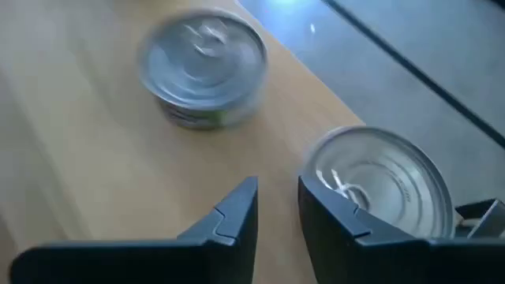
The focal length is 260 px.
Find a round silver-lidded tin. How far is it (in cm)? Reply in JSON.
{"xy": [202, 54], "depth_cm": 17.3}
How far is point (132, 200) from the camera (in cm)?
16.3
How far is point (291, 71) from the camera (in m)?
0.214
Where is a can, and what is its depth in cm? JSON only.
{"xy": [365, 162], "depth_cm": 15.0}
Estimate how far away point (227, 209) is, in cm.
7.3
